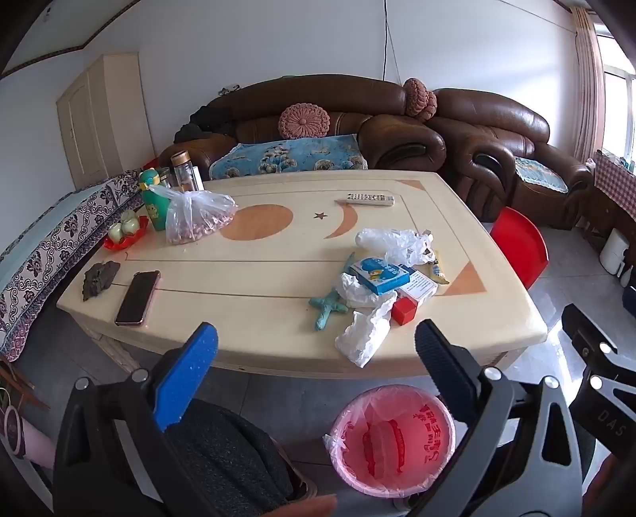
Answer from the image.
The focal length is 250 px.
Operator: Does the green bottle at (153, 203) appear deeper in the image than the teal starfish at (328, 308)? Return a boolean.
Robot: True
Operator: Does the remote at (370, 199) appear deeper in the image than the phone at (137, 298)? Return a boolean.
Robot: True
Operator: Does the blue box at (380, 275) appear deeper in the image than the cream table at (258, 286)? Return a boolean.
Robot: False
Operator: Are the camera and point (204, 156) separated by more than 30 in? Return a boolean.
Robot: True
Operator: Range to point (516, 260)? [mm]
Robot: Estimated at 560 mm.
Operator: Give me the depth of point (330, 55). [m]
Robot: 1.54 m from the camera.
